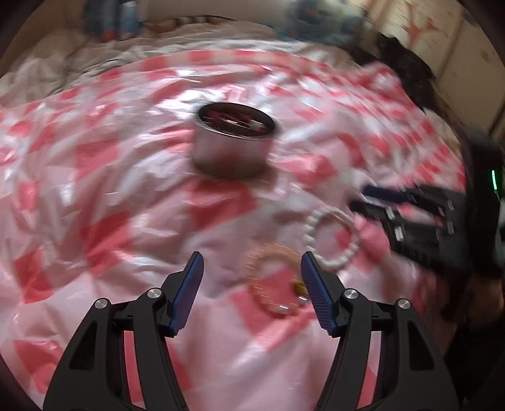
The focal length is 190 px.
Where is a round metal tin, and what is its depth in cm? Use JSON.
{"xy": [234, 141], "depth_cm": 16.5}
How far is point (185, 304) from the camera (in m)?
0.078
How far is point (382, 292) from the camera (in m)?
0.140
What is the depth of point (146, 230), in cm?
14.1
